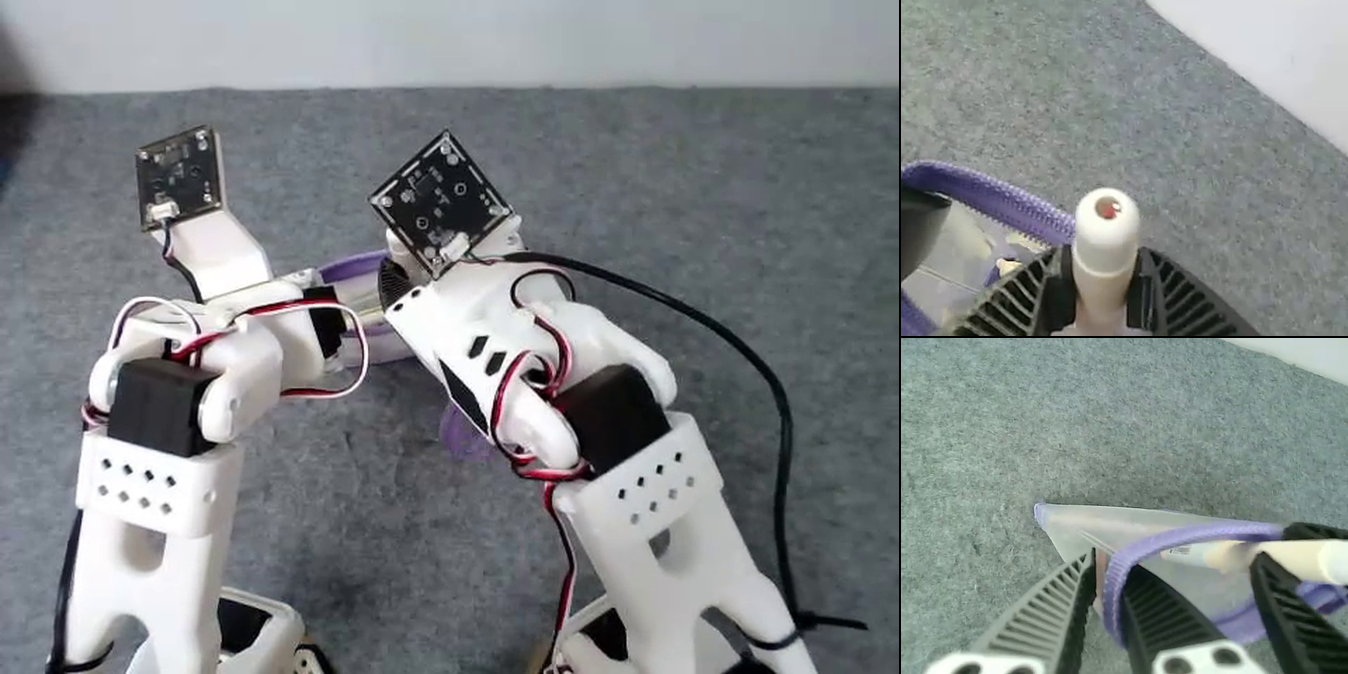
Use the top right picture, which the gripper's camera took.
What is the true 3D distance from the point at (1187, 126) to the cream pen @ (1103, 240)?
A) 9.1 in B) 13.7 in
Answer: B)
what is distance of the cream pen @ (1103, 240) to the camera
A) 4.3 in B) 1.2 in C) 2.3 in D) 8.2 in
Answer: A)
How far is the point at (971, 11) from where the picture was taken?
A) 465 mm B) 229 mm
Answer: A)
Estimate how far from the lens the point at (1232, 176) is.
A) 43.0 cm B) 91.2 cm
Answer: A)
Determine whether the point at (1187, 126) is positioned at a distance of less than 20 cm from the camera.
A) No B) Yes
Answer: A)
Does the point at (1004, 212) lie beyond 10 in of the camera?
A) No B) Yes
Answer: A)
